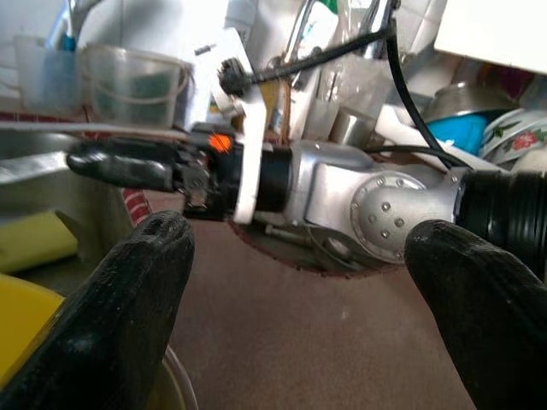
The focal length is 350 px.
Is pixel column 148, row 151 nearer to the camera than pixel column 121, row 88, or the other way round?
Pixel column 148, row 151.

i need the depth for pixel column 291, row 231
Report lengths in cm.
61.4 cm.

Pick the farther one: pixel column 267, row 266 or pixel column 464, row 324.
Pixel column 267, row 266.

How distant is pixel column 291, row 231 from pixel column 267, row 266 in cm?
33.8 cm.

